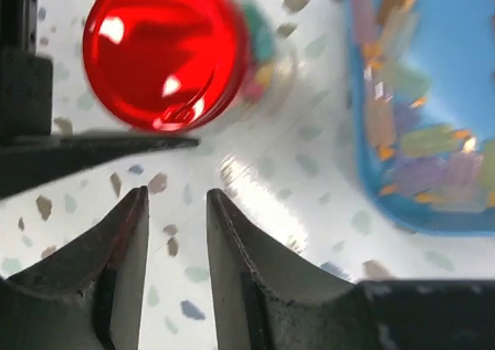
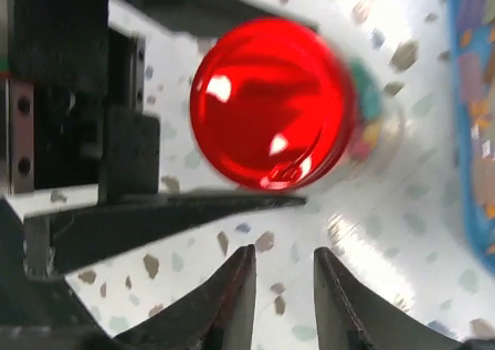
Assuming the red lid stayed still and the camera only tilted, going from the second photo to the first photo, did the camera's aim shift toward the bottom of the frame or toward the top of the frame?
Toward the bottom of the frame.
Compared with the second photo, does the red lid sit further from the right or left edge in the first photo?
Right.
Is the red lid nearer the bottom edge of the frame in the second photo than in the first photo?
Yes.
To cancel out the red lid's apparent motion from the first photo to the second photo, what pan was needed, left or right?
Right.
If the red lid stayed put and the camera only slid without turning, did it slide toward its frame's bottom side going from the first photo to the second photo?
No.
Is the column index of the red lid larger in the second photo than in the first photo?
Yes.
